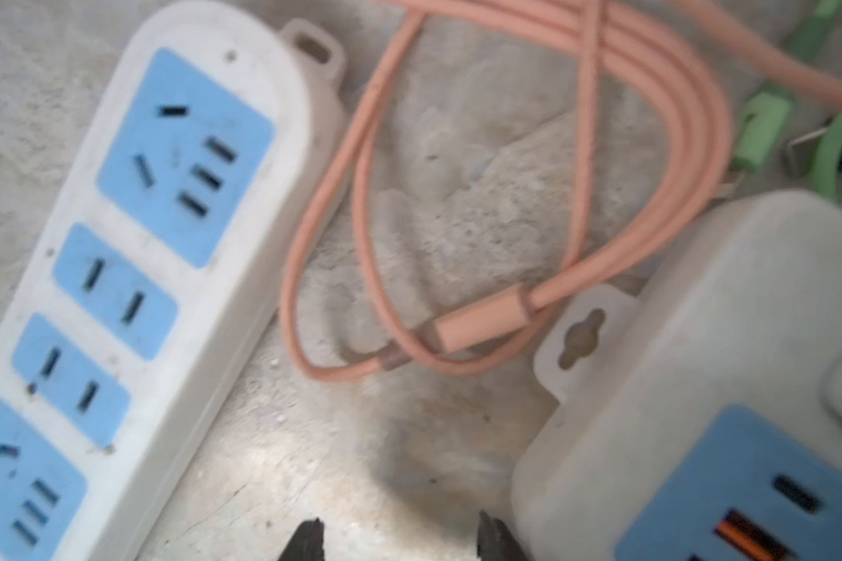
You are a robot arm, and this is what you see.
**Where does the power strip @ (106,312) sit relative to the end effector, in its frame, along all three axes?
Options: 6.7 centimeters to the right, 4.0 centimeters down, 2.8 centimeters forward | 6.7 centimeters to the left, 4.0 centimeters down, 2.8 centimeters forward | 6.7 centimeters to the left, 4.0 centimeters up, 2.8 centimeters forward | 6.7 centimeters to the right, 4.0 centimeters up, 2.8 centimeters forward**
6.7 centimeters to the left, 4.0 centimeters up, 2.8 centimeters forward

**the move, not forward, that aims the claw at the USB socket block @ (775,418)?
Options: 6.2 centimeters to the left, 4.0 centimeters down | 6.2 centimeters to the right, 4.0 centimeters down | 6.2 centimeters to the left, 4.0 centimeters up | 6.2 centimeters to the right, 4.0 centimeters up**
6.2 centimeters to the right, 4.0 centimeters up

